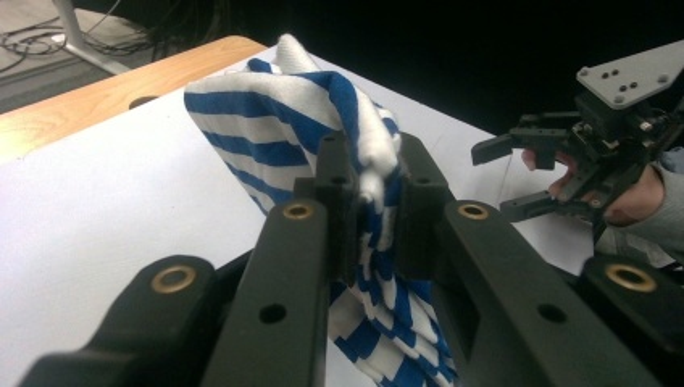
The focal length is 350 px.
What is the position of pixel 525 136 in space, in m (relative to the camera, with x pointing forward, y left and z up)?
(0.336, -0.176, 0.056)

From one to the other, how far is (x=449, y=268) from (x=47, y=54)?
2087mm

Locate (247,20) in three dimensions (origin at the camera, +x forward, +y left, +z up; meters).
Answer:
(1.360, 0.369, 0.679)

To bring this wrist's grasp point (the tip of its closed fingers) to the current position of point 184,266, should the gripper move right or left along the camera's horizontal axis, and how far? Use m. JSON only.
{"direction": "left", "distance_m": 0.034}

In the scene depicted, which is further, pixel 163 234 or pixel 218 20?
pixel 218 20

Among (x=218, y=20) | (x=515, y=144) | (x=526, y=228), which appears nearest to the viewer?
(x=515, y=144)

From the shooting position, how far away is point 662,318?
0.174 feet

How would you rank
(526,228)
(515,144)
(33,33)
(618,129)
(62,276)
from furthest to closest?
1. (33,33)
2. (526,228)
3. (515,144)
4. (618,129)
5. (62,276)

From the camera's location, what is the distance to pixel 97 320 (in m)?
0.225

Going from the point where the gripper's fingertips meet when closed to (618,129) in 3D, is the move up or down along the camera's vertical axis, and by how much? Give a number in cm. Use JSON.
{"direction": "up", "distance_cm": 4.5}

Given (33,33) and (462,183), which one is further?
(33,33)

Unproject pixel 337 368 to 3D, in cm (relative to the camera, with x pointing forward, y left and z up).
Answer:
(23.4, 0.3, -11.7)

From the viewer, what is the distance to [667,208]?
0.295 m

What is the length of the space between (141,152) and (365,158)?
319 millimetres

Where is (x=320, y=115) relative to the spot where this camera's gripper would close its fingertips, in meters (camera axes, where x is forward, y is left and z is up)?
(0.010, 0.012, 0.022)

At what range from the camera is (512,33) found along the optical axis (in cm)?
89.2

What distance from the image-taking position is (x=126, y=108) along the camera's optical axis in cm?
41.0

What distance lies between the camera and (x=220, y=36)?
4.762 ft

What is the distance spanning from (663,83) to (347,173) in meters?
0.282

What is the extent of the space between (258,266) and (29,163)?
1.167 feet

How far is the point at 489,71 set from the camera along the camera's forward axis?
0.961m

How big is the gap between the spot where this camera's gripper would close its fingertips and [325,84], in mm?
35

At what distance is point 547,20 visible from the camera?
849mm

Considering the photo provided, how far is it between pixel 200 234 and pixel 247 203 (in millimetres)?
51

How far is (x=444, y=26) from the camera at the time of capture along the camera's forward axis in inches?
38.09

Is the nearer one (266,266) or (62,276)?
(266,266)

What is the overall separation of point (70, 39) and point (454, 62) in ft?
5.433
